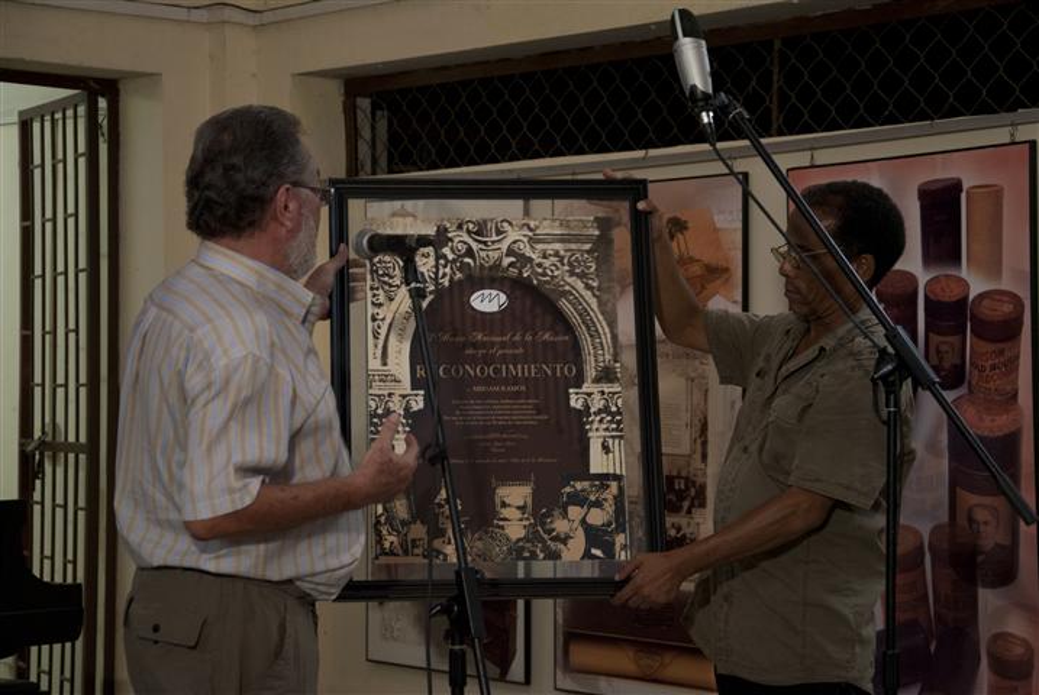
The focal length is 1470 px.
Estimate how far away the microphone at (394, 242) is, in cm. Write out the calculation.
Opposite edges: (353, 239), (434, 245)
Physical span across the line of sight ≈ 14.9 cm
Span in the image = sqrt((434 - 353)^2 + (245 - 239)^2) = 81 px
Depth = focal length * physical span / span in the image = 1470 * 14.9 / 81 = 270.4 cm
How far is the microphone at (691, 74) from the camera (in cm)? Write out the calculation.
Opposite edges: (683, 8), (710, 139)
Physical span across the line of sight ≈ 21.3 cm
Span in the image = sqrt((710 - 683)^2 + (139 - 8)^2) = 134 px
Depth = focal length * physical span / span in the image = 1470 * 21.3 / 134 = 233.7 cm
